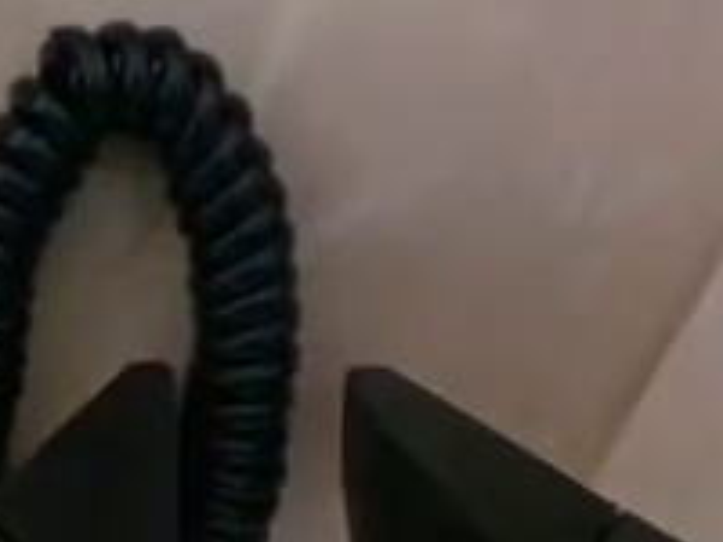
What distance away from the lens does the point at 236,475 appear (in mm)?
106

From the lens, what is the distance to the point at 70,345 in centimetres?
10.7

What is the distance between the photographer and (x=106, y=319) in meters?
0.11

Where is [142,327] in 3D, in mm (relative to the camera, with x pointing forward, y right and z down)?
(108, -21, 5)

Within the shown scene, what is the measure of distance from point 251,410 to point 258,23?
3.6 centimetres

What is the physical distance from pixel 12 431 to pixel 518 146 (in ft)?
0.18

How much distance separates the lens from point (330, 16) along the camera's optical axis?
110 millimetres

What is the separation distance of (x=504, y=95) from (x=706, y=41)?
20 millimetres

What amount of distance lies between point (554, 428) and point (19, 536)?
6.5 centimetres

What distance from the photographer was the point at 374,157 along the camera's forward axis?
11.3cm

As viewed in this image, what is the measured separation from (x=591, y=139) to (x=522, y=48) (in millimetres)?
11

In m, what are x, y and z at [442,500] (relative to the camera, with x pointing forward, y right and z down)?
(0.081, 0.005, 0.015)

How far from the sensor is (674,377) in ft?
0.41

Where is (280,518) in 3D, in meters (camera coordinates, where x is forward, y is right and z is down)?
(0.117, -0.008, 0.024)

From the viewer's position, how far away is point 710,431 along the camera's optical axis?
125 millimetres

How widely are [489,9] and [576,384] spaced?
0.04 metres

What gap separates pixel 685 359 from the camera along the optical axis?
12.3 cm

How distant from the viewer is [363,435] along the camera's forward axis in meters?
0.10
